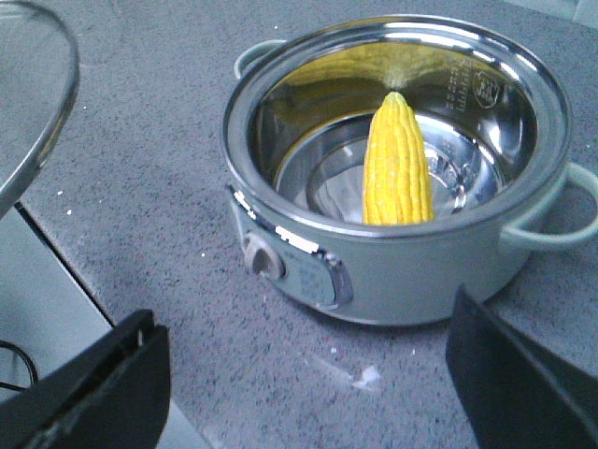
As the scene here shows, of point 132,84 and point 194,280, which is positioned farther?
point 132,84

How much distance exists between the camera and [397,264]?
0.272m

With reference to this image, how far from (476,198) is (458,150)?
2.06 inches

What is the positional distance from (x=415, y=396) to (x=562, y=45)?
469 millimetres

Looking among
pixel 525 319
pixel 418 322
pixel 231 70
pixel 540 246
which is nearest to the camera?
pixel 540 246

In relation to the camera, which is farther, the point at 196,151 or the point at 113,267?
the point at 196,151

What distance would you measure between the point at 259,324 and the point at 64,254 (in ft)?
0.715

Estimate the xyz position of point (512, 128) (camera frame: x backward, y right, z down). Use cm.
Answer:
(-34.6, 16.2, -6.3)

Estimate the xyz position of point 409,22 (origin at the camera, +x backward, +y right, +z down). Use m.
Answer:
(-0.384, 0.094, -0.158)

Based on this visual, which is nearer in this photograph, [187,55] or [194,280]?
[194,280]

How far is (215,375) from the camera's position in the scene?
35.9 cm

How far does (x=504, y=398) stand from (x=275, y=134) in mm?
324

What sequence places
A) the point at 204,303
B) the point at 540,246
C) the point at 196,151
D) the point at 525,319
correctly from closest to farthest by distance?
the point at 540,246 < the point at 525,319 < the point at 204,303 < the point at 196,151

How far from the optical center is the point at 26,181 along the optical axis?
0.232m

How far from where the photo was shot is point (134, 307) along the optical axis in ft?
1.335

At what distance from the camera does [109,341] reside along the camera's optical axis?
94mm

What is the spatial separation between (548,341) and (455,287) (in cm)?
10.4

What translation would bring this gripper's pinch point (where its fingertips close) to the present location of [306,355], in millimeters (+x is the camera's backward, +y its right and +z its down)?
(-242, 6, 79)

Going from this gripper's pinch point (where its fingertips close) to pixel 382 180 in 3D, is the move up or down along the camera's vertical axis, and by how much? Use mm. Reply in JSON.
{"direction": "up", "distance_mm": 57}

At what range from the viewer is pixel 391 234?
25.7 cm

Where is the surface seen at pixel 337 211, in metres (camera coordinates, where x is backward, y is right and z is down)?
(-0.414, 0.038, -0.002)

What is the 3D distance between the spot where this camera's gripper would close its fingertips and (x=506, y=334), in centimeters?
4.7

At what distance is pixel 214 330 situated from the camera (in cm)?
38.3

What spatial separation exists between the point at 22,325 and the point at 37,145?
4.811ft

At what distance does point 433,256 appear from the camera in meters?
0.268

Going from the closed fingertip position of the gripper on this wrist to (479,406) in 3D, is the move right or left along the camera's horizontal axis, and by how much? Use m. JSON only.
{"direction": "right", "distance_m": 0.036}

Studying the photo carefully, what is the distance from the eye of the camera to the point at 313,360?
0.356 metres
